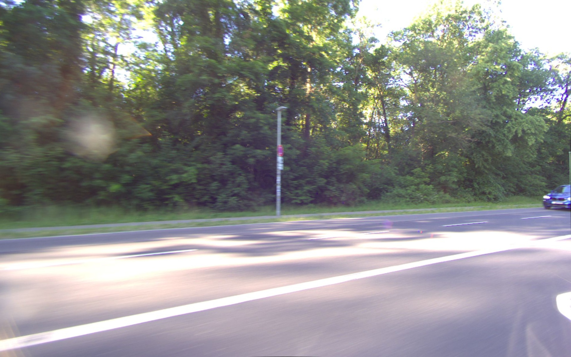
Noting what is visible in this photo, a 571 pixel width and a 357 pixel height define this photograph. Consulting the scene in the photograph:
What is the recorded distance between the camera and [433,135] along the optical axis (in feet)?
97.9

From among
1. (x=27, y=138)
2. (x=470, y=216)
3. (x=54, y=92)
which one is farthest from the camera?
(x=54, y=92)

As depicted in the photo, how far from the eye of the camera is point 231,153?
15661 mm

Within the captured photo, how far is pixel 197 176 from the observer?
1531 centimetres

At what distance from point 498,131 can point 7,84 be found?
33576mm

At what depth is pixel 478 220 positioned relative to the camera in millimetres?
11626

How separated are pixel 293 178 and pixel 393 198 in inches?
320

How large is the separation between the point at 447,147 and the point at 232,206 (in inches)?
887

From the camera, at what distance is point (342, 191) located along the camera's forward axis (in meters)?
19.2

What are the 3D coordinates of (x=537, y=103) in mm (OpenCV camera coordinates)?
(34004, -10087, 39879)

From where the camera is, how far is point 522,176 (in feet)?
107

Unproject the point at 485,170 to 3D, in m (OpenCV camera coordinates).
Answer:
(19.71, -0.95, 29.16)

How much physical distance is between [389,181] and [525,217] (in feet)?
37.3

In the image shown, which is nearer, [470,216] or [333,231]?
[333,231]

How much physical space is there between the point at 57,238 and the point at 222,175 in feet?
32.8

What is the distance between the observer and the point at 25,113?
12.8 m

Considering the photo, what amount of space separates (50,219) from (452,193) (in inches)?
1127

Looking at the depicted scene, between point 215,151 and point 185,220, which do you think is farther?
point 215,151

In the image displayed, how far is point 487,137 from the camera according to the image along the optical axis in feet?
87.7

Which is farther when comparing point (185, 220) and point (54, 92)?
point (54, 92)

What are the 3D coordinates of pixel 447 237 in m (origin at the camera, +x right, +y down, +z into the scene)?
(4.42, 1.52, 8.12)

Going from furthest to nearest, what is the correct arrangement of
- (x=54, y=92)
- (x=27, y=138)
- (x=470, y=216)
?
1. (x=54, y=92)
2. (x=470, y=216)
3. (x=27, y=138)

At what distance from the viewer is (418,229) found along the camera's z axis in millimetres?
9276
